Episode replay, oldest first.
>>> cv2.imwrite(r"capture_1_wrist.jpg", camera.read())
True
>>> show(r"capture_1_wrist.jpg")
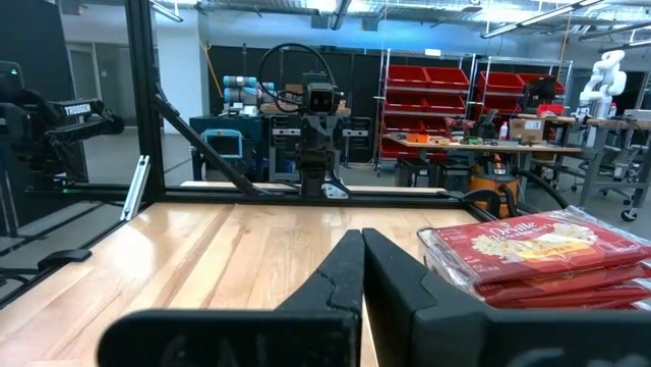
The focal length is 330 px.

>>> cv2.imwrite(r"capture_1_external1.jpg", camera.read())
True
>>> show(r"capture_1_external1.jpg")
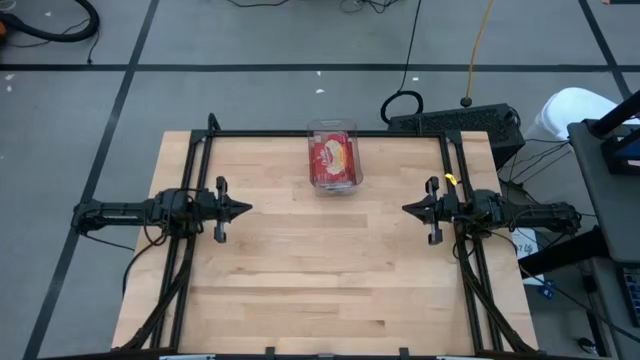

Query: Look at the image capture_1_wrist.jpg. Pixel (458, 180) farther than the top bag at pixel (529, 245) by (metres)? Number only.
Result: 2.69
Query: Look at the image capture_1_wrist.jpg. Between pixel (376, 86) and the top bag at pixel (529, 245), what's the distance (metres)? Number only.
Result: 4.54
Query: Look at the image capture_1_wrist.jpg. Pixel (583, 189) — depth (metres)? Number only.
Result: 3.21
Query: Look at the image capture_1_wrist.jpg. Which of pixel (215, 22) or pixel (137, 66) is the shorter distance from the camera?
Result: pixel (137, 66)
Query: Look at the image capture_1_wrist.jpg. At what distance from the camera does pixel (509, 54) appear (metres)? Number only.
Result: 4.74
